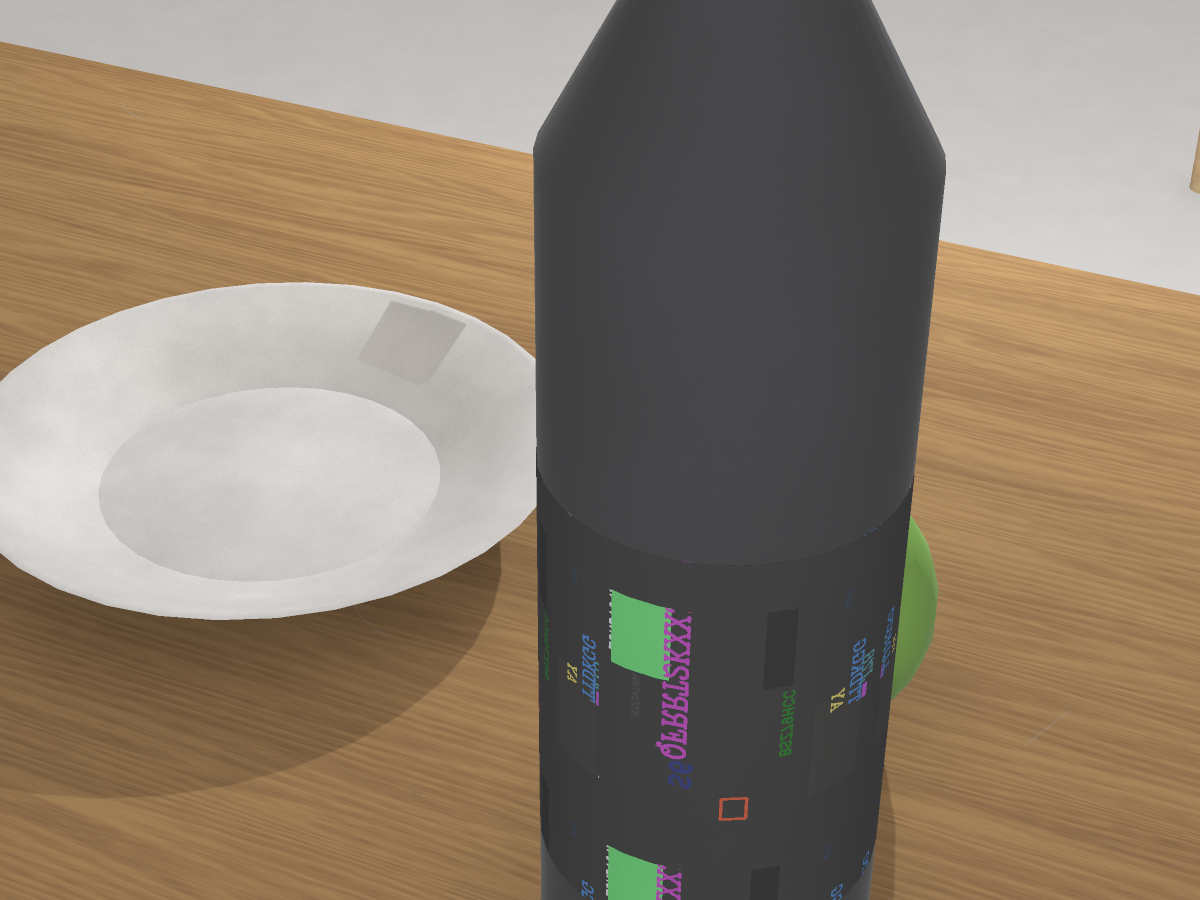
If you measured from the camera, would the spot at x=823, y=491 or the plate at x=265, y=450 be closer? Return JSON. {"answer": "spot at x=823, y=491"}
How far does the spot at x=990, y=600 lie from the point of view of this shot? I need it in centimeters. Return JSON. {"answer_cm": 72.3}
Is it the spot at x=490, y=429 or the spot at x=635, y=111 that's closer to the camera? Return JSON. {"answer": "spot at x=635, y=111"}
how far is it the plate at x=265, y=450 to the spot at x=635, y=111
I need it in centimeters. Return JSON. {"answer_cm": 37.1}
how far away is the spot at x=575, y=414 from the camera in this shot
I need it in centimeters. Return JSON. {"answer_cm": 47.9}
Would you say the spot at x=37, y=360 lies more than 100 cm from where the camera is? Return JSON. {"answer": false}
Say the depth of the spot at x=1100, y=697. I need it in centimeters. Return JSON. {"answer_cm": 68.3}
